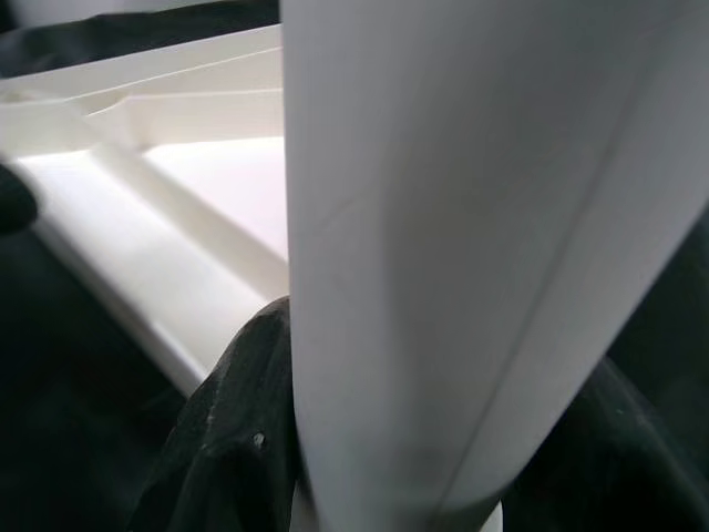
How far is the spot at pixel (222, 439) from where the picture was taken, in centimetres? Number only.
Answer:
5.6
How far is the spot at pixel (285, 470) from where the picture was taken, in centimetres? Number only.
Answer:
6.1
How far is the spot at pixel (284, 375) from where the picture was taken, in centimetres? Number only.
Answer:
6.3
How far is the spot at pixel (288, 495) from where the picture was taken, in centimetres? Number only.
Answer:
6.2
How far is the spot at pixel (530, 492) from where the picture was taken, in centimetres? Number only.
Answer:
6.0
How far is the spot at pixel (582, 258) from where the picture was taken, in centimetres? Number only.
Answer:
5.1
